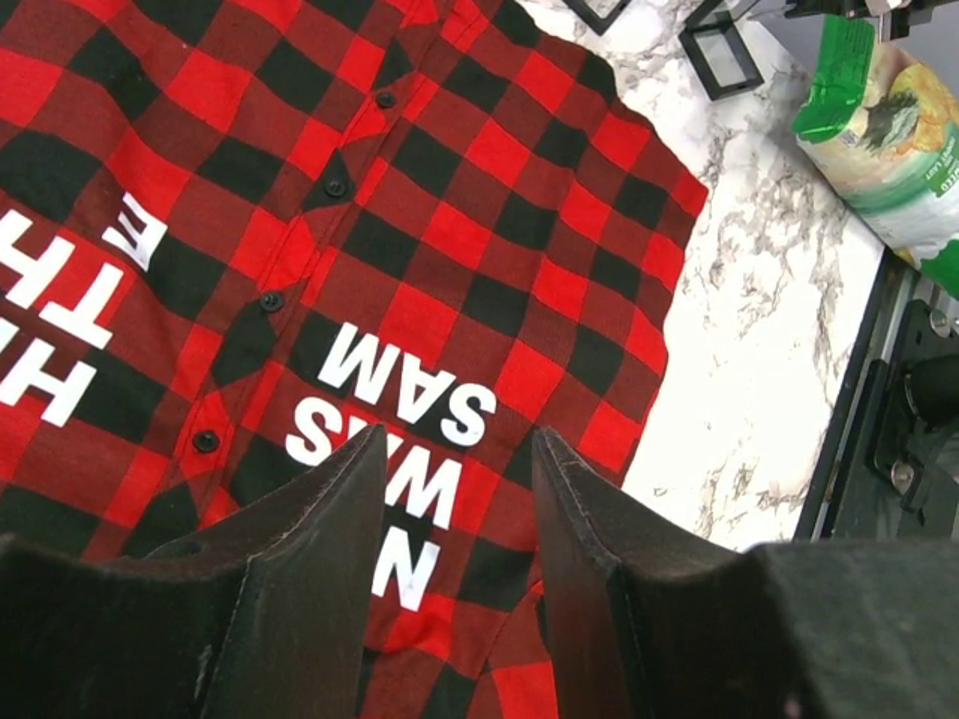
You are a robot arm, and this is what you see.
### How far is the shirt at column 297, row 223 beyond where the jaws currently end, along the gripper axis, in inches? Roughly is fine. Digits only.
8

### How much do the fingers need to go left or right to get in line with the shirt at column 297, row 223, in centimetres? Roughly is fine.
left 10

